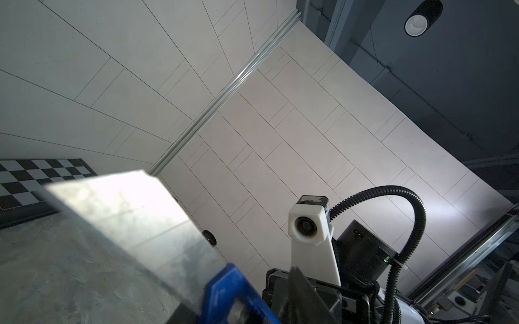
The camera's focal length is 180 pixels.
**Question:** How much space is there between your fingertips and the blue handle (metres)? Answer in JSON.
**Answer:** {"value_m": 0.021}

